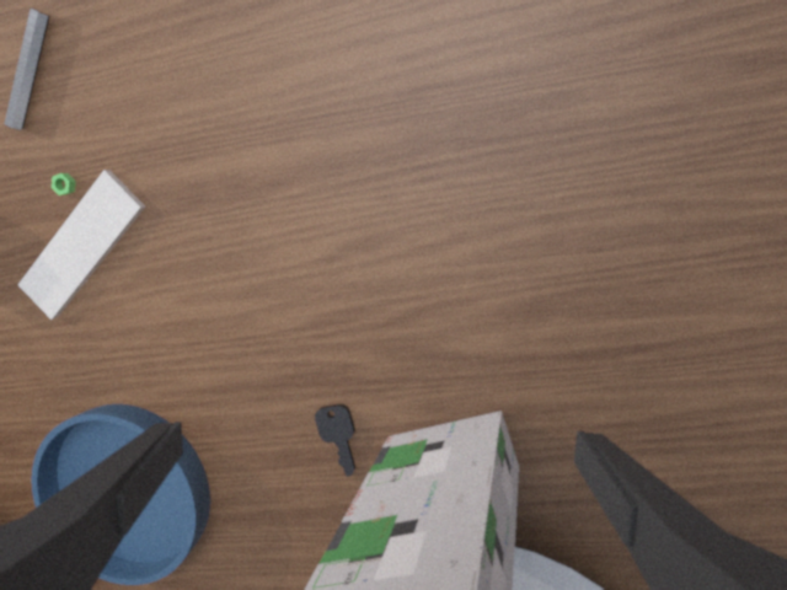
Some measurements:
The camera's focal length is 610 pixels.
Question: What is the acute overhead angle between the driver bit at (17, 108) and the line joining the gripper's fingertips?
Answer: 68°

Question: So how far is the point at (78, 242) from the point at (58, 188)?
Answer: 29 mm

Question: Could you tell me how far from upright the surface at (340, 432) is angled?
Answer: 90°

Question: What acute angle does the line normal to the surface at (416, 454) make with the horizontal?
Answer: 0°

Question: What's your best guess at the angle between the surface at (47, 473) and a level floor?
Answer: 88°

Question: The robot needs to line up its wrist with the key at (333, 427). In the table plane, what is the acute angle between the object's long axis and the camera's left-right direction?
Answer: 75°

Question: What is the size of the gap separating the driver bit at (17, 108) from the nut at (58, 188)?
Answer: 29 mm

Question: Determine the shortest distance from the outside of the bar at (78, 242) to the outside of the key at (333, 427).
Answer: 133 mm

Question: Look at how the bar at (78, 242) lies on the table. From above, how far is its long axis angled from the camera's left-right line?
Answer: 46°

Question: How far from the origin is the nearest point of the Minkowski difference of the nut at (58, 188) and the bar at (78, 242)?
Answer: 8 mm

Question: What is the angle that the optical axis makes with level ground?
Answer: 73°

